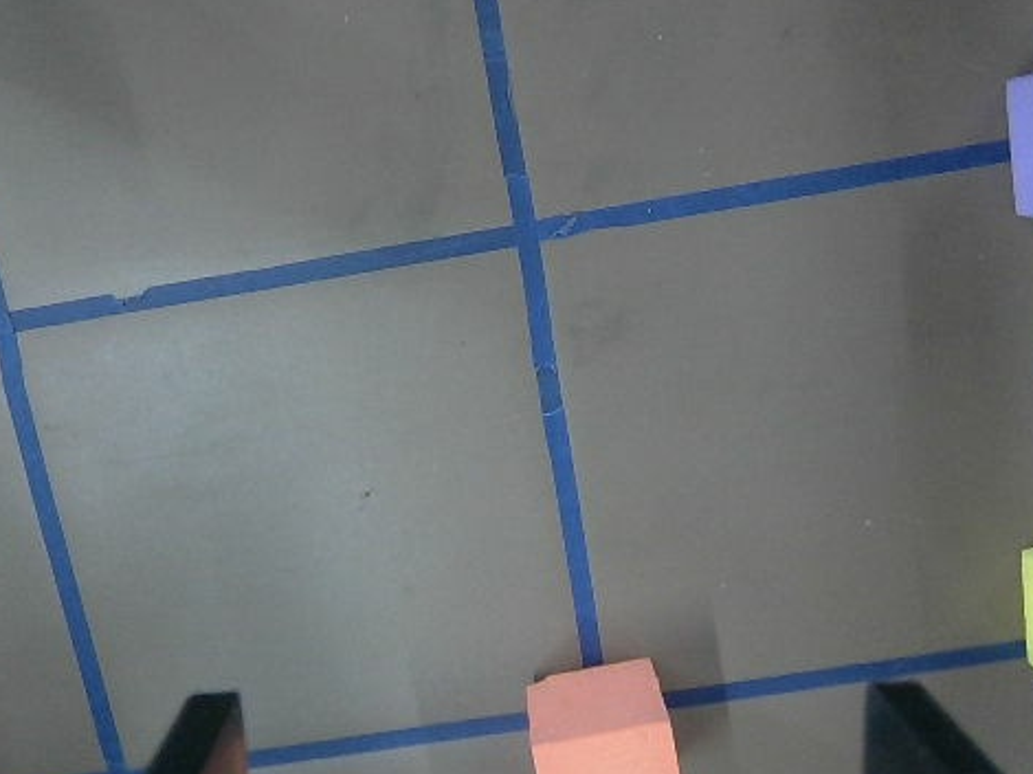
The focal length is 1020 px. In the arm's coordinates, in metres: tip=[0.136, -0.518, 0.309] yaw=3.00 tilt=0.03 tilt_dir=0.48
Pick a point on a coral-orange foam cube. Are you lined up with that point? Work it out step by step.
Coral-orange foam cube: at (603, 735)
Going straight down, the gripper lands at: (519, 378)
Gap right in the image ≈ 0.032 m
Gap up in the image ≈ -0.146 m
Image right, in the arm's axes = (cos(yaw), sin(yaw)) = (cos(3.00), sin(3.00)) = (-0.990, 0.141)
Image up, in the arm's axes = (-sin(yaw), cos(yaw)) = (-0.141, -0.990)
Move = gap right × image right + gap up × image up = 0.032 × (-0.990, 0.141) + (-0.146) × (-0.141, -0.990) = (-0.011, 0.149) m
Goal = tip + move = (0.136, -0.518) + (-0.011, 0.149) = (0.125, -0.369) m
Length of the move = √((-0.011)² + 0.149²) = 0.149 m
Lined up (within 0.02 m)? 0.149 ≥ 0.02, so no
